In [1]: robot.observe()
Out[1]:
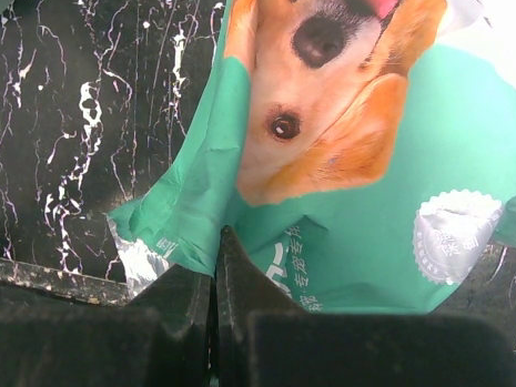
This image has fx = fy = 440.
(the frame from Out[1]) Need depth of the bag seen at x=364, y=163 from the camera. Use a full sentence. In camera coordinates, the bag seen at x=364, y=163 has a depth of 15.8 centimeters.
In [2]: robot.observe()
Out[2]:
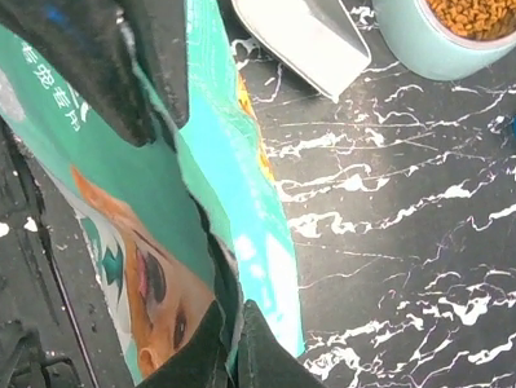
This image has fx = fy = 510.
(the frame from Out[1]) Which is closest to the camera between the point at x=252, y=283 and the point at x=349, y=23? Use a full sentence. Weighing the point at x=252, y=283 against the point at x=349, y=23 for camera distance, the nearer is the point at x=252, y=283.
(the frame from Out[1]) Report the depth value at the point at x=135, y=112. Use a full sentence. The distance from the camera to the point at x=135, y=112 is 40.7 centimeters.
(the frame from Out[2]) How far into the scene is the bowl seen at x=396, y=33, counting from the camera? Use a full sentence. The camera sees the bowl seen at x=396, y=33 at a depth of 47.9 centimeters.
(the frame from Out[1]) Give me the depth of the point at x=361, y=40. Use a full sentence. Measured from the camera, the point at x=361, y=40 is 15.9 centimeters away.
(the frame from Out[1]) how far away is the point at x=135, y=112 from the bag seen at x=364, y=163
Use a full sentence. Measured point to point, the bag seen at x=364, y=163 and the point at x=135, y=112 are 30.0 centimeters apart.
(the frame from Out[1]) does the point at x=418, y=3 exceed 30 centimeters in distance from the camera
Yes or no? no
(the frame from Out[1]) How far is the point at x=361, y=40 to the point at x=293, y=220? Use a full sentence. The point at x=361, y=40 and the point at x=293, y=220 are 7.0 centimeters apart.
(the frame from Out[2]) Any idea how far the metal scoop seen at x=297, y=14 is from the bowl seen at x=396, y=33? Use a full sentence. The real-world distance between the metal scoop seen at x=297, y=14 and the bowl seen at x=396, y=33 is approximately 9.2 centimeters.
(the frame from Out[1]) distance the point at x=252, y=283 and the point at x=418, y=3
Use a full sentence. The Euclidean distance from the point at x=252, y=283 to the point at x=418, y=3 measures 12.5 centimeters.
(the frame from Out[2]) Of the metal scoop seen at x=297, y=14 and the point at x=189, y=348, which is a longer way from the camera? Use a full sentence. Comparing the metal scoop seen at x=297, y=14 with the point at x=189, y=348, the object at greater depth is the metal scoop seen at x=297, y=14.
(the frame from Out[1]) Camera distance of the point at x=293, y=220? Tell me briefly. The point at x=293, y=220 is at a depth of 15.5 centimeters.
